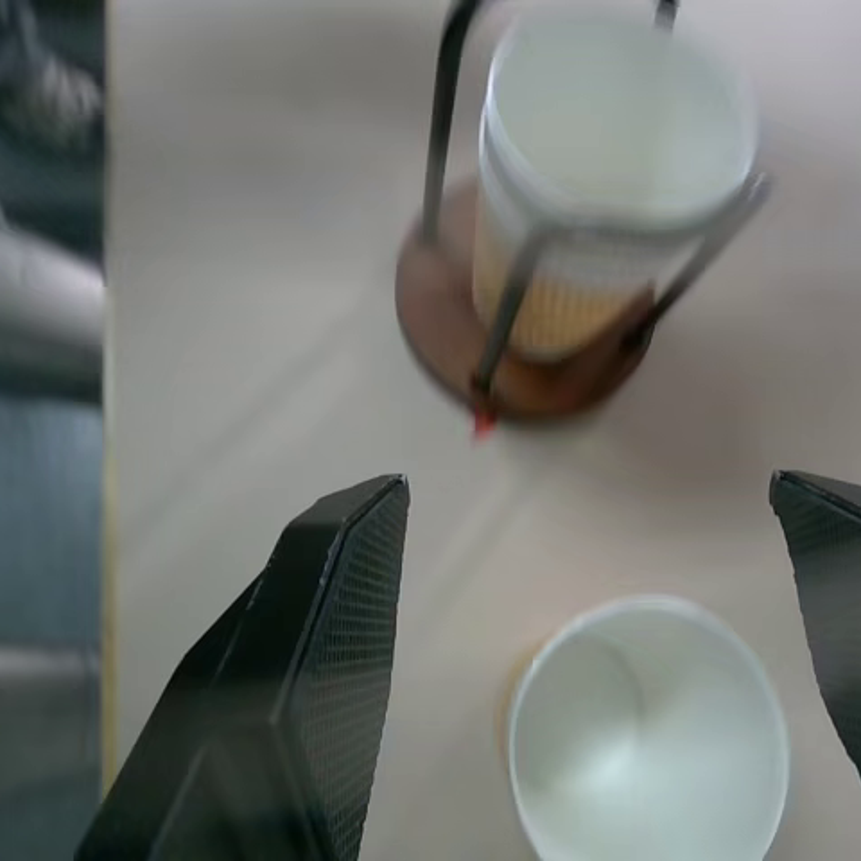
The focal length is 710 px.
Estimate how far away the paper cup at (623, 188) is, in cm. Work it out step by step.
Actual span ≈ 6.5 cm
Endpoints: (481, 182), (730, 193)
Span in the image = √((730 - 481)² + (193 - 182)²) = 249 px
Depth = focal length · actual span / span in the image = 710 · 6.5 / 249 = 18.5 cm
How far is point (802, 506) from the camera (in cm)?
9.5
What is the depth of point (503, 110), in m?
0.18
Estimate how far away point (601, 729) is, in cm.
23.8
